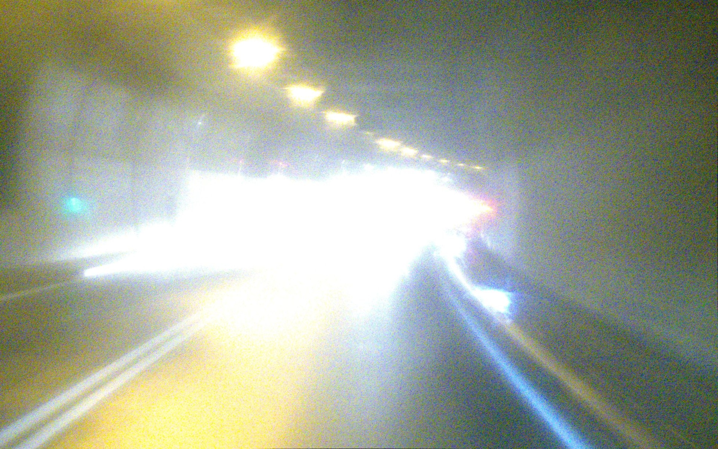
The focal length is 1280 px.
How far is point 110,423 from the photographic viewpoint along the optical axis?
8.90 m

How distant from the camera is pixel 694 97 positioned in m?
12.0

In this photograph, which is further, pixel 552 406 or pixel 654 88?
pixel 654 88

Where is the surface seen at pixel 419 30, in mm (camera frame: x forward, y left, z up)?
(26175, -1294, 3852)

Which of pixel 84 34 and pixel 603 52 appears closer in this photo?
pixel 603 52

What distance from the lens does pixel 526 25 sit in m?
22.2

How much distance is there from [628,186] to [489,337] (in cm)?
260

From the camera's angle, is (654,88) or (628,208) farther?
(628,208)

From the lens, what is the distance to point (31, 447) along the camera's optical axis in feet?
25.2

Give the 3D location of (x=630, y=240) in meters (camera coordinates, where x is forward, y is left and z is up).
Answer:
(15.10, -3.23, -0.24)

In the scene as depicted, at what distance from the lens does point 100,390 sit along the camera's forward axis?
10.1m

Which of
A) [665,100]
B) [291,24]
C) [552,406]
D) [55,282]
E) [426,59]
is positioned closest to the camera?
[552,406]

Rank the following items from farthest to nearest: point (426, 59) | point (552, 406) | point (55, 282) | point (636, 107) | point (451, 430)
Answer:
point (426, 59)
point (55, 282)
point (636, 107)
point (552, 406)
point (451, 430)

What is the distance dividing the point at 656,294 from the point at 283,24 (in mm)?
14040

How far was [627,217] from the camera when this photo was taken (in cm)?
1549

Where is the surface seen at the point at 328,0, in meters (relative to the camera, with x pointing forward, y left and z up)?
(22.33, 0.49, 3.79)

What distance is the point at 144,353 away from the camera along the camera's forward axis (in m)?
12.6

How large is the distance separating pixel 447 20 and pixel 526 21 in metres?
2.74

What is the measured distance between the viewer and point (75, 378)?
10.1 metres

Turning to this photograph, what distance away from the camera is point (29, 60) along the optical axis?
26.5 m

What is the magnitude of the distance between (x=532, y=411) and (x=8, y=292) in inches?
499

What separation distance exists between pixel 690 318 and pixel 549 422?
3294 mm

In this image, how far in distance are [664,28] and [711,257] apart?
2.51 metres
